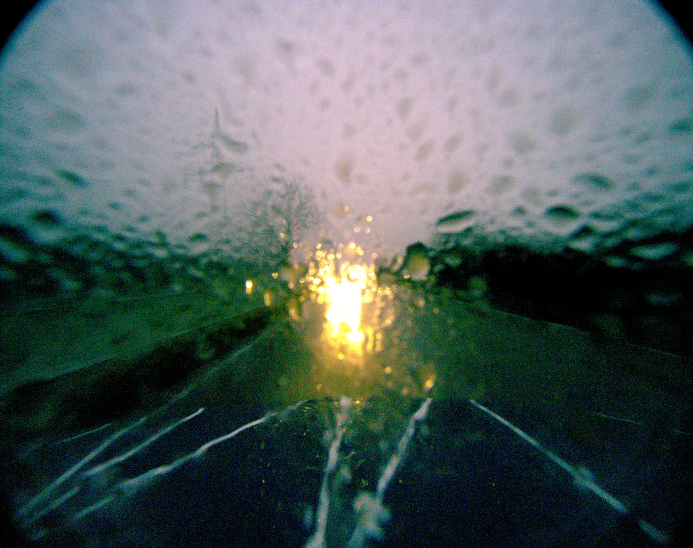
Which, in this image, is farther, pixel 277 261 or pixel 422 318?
pixel 277 261

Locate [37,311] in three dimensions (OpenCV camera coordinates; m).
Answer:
(-50.36, 5.54, 39.42)

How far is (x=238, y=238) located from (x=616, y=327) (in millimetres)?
23529

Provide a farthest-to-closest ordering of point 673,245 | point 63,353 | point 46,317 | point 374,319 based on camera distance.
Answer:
point 46,317, point 63,353, point 673,245, point 374,319

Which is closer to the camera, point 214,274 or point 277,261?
point 277,261

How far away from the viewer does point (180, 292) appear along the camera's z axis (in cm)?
7749

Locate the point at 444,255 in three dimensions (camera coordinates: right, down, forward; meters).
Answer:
(10.82, -2.34, 27.17)

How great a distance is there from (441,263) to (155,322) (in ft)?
111

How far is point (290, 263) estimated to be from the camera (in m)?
26.9

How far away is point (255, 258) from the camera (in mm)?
26108

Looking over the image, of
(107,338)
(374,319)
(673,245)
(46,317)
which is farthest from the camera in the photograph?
(46,317)

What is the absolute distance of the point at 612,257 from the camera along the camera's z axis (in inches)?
433

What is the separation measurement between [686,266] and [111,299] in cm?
8208

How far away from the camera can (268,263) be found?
29.9 meters

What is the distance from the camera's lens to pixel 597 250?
36.4 ft

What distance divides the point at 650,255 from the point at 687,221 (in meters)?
3.17

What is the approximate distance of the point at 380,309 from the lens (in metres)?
10.9

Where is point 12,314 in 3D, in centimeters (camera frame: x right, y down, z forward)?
(-5036, 562, 3650)

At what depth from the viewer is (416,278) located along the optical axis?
37665 millimetres

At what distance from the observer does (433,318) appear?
341 inches

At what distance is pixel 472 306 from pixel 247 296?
58.0 meters

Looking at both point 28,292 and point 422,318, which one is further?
point 28,292

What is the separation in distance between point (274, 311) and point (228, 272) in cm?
4032
